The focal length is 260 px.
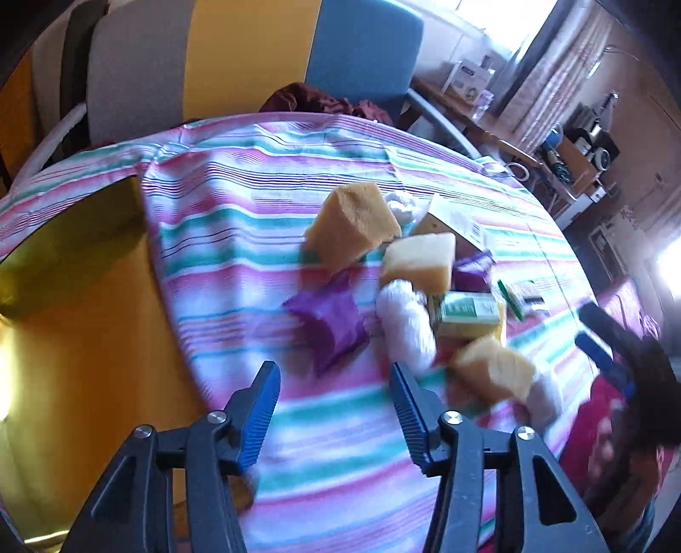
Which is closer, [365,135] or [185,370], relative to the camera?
[185,370]

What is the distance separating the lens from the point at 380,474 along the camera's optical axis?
0.536 feet

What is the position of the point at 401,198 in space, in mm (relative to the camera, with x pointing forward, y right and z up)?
(267, 73, 108)

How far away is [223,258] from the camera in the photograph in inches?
8.13

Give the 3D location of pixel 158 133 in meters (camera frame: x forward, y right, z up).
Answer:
(0.304, -0.299, 0.277)

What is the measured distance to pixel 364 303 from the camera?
23.5 cm

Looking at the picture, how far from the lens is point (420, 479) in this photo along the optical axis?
0.547 feet

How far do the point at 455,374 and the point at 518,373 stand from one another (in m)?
0.06

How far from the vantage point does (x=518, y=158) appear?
0.79 metres

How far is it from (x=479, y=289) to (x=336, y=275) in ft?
0.47

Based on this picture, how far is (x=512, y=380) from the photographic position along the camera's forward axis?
0.562ft

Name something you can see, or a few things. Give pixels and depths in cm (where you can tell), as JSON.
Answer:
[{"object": "white cloth roll", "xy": [407, 321], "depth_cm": 19.7}, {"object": "green-and-white box", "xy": [468, 310], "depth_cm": 21.4}, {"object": "purple packet", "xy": [328, 321], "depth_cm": 17.9}, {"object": "gold-lined box", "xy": [64, 254]}]

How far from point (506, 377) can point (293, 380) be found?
0.17 metres

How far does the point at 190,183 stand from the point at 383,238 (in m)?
0.22

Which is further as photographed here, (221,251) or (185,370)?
(221,251)

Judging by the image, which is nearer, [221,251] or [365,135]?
[221,251]

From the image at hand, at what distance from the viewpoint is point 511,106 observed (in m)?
0.91

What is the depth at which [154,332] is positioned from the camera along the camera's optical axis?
170mm
